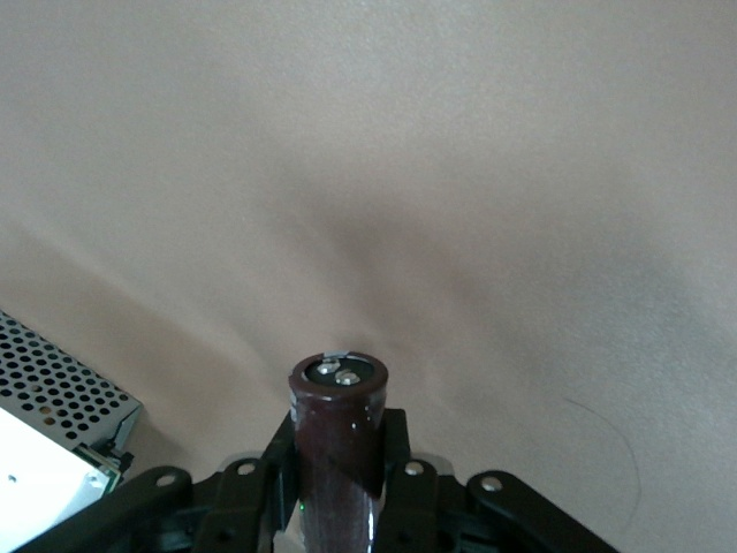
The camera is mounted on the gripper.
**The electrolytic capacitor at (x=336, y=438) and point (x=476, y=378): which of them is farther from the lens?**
point (x=476, y=378)

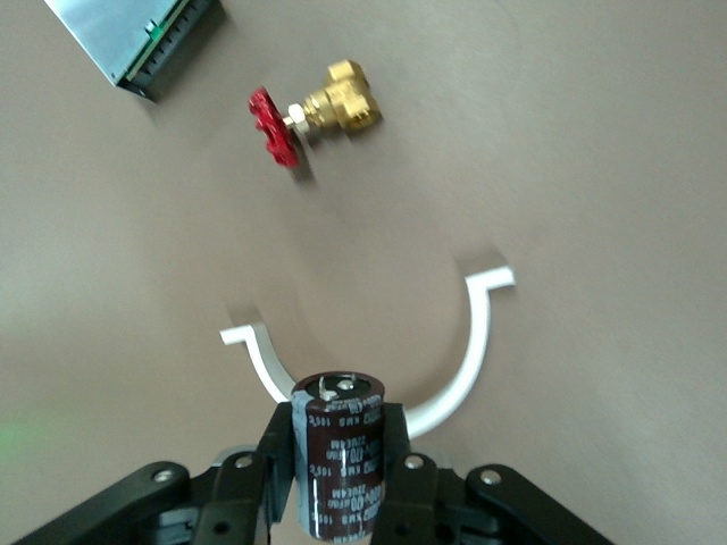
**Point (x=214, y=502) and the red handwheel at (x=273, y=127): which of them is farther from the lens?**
the red handwheel at (x=273, y=127)

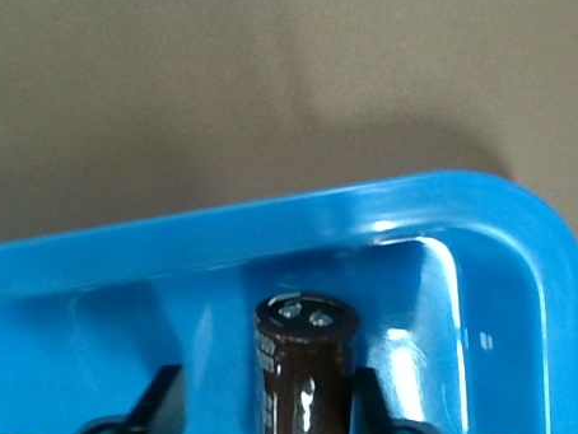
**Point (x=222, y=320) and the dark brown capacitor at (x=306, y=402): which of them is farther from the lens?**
point (x=222, y=320)

